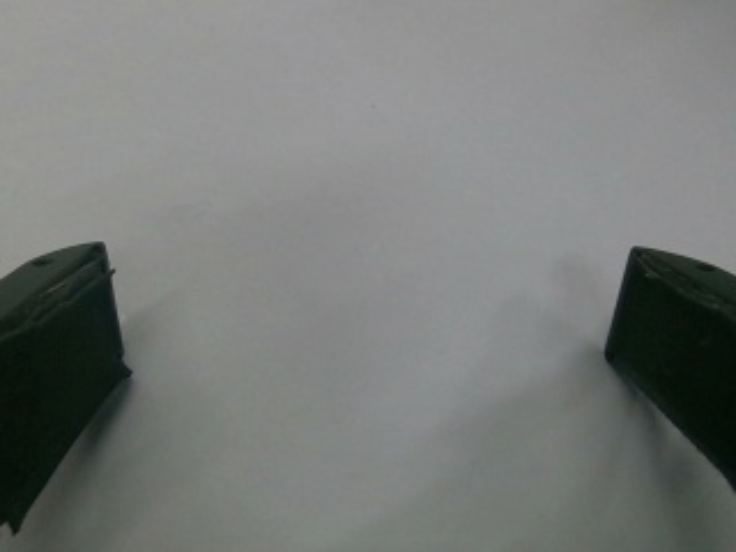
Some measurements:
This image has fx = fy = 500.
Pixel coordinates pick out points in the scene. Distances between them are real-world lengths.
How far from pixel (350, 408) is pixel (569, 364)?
45 millimeters
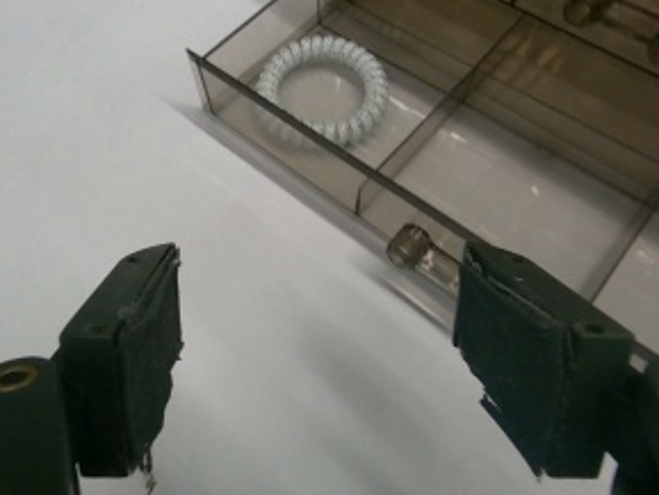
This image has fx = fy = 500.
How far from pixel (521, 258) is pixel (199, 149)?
134 millimeters
